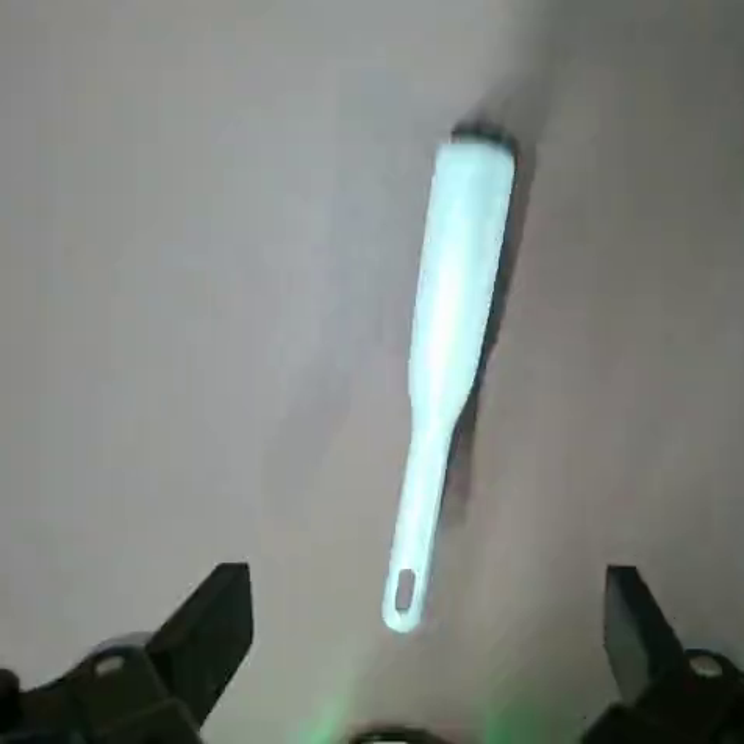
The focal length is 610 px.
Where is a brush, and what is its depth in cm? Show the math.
Position in the image: (454, 307)
Endpoints: (400, 632), (480, 139)
Size in pixels = √((480 − 400)² + (632 − 139)²) = 499 px
True size ≈ 27.8 cm
Distance = focal length × true size ÷ size in pixels = 610 × 27.8 ÷ 499 = 34.0 cm
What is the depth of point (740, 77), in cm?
30.4
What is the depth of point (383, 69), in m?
0.312
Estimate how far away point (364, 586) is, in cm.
45.9
